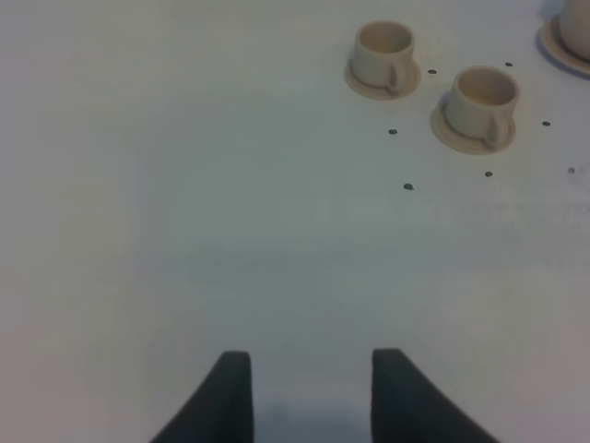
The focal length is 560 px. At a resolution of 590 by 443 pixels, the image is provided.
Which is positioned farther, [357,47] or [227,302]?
[357,47]

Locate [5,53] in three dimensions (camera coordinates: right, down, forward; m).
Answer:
(-0.265, -0.154, 0.508)

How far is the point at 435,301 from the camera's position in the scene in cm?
36.1

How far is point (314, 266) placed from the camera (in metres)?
0.376

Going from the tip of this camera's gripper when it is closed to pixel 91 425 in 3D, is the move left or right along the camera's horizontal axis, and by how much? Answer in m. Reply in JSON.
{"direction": "left", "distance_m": 0.120}

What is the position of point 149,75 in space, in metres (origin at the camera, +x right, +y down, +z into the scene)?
(-0.131, -0.130, 0.490)

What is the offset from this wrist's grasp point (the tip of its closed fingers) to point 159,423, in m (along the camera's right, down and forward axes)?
(-0.082, 0.081, 0.193)

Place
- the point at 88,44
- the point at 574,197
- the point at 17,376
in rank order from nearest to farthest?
the point at 17,376 < the point at 574,197 < the point at 88,44

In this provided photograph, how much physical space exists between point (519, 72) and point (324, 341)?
308 mm

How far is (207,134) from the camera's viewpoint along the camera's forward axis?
1.471 feet

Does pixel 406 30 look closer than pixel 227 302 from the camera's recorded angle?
No

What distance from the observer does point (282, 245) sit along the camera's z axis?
0.386 metres

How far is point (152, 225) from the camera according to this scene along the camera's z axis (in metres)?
0.396

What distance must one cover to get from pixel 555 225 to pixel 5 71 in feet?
1.536

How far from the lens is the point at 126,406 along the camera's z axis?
322 mm

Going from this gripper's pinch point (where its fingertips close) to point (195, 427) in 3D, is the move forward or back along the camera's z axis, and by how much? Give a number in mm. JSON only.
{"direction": "back", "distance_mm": 37}

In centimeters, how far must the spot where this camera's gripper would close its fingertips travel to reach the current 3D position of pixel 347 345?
22.5

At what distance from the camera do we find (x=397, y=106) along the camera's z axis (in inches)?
18.44

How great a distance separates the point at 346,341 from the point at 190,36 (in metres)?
0.330

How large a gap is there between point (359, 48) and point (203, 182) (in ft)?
0.563

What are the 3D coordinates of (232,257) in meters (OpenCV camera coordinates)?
(-0.046, 0.022, 0.380)

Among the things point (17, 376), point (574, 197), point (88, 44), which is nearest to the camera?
point (17, 376)

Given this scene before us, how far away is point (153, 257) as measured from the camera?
380 mm

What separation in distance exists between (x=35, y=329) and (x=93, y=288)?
0.134 feet

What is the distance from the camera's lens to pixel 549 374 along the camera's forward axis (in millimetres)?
333

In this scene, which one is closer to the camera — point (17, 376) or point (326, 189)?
point (17, 376)

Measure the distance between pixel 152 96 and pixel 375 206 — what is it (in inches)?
8.43
